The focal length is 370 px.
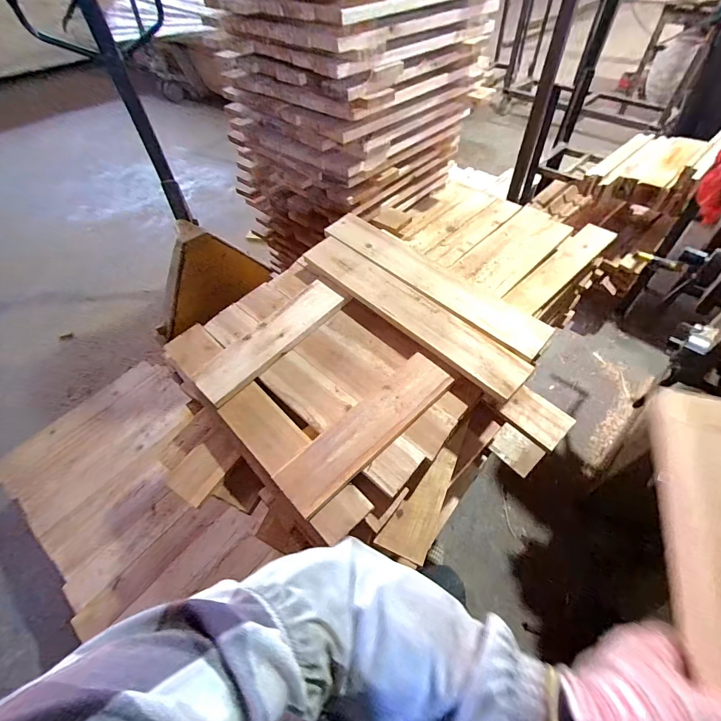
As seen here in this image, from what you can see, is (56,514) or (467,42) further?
(56,514)

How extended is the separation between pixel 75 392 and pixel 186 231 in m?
1.234

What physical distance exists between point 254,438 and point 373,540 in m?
0.249

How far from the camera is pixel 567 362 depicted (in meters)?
1.682

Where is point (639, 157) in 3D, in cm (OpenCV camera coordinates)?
(116.1, -84.5, 153.2)

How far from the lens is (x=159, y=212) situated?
2.281m

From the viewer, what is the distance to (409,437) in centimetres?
58.8

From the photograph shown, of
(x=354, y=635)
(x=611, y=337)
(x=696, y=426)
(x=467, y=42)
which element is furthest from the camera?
(x=611, y=337)

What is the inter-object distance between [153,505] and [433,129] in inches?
51.59

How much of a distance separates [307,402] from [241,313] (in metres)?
0.242

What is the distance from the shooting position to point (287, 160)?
967 millimetres

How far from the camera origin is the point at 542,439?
663mm

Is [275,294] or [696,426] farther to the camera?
[275,294]

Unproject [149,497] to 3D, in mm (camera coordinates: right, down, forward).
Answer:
(-605, 393, 1055)

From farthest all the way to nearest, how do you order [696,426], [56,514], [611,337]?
[611,337] > [56,514] > [696,426]

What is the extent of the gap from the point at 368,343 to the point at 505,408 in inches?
11.39

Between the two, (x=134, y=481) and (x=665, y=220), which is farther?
(x=665, y=220)

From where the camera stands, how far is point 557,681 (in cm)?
27.7

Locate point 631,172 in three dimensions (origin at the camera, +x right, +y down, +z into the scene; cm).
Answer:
(107.2, -74.5, 145.5)

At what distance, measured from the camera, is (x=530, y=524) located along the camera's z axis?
1243 millimetres

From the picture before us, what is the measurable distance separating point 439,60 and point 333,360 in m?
0.740

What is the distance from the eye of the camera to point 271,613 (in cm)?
26.9

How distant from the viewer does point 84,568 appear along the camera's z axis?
0.963 m
